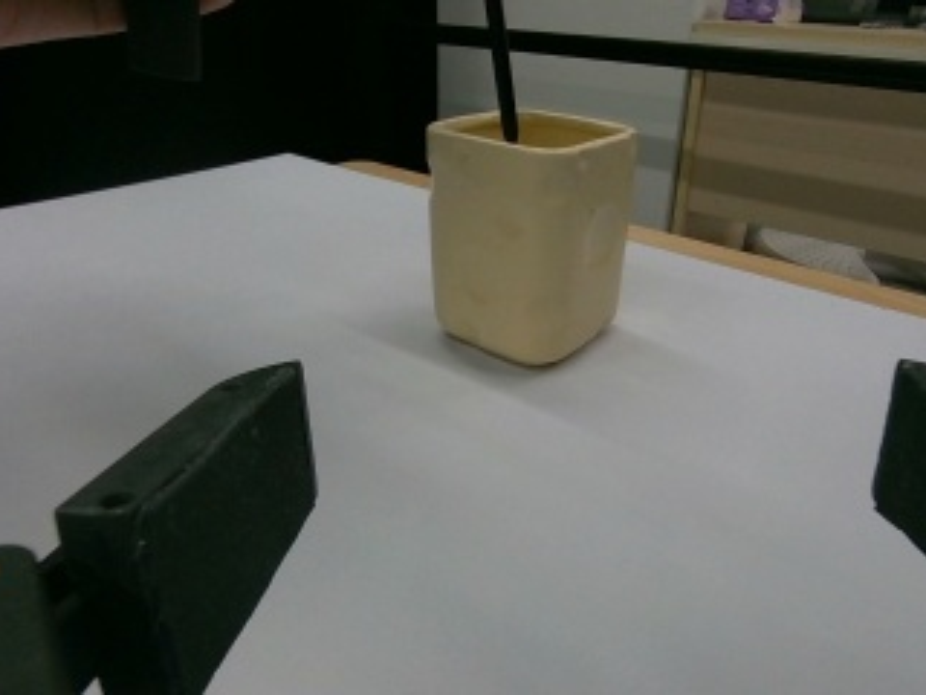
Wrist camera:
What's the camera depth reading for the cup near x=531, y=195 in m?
roughly 0.266 meters
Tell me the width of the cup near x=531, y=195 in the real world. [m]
roughly 0.094 meters
